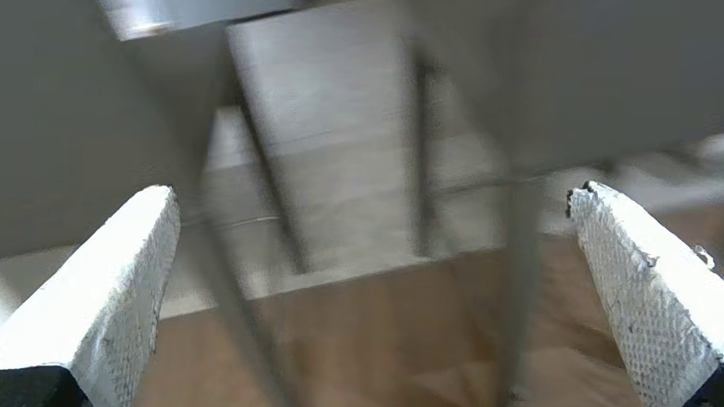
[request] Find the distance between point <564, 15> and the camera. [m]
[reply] Roughly 0.363 m
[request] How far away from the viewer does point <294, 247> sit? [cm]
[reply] Roughly 106.4 cm
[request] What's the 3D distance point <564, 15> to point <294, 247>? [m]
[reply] Roughly 0.789 m
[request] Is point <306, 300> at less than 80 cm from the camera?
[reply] No
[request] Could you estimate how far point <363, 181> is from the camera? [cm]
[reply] Roughly 135.6 cm
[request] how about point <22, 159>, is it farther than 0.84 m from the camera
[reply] No
